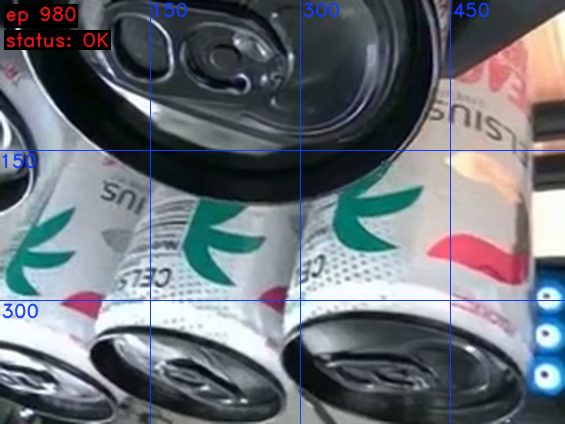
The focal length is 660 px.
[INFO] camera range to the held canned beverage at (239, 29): 0.079 metres
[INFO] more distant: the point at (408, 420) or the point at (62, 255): the point at (62, 255)
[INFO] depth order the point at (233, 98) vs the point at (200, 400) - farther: the point at (200, 400)
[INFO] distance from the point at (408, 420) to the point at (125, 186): 0.113 metres
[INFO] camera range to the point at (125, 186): 0.217 metres
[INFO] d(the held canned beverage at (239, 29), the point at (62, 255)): 0.142 metres
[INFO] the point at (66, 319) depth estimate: 0.195 metres
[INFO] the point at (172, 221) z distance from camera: 0.178 metres
